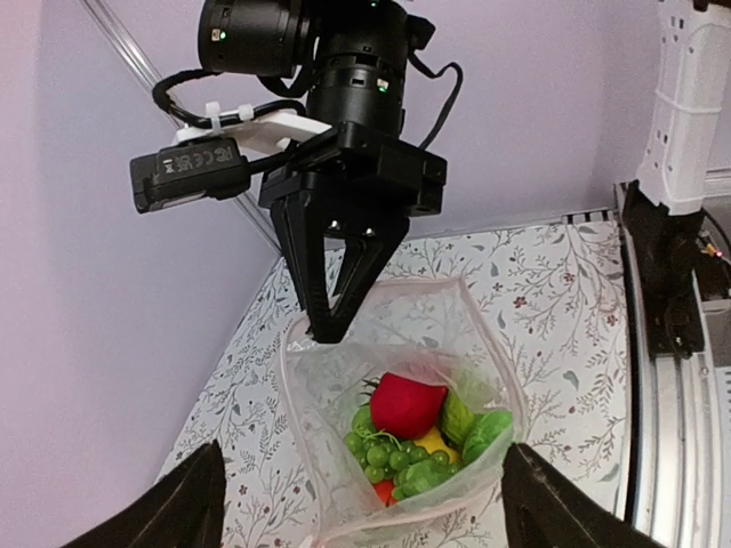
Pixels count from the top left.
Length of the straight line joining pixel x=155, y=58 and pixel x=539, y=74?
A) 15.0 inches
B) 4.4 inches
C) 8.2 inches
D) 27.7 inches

D) 27.7 inches

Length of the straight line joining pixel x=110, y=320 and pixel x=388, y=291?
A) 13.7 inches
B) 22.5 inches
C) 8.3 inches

B) 22.5 inches

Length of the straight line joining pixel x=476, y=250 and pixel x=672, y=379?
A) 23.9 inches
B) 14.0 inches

B) 14.0 inches

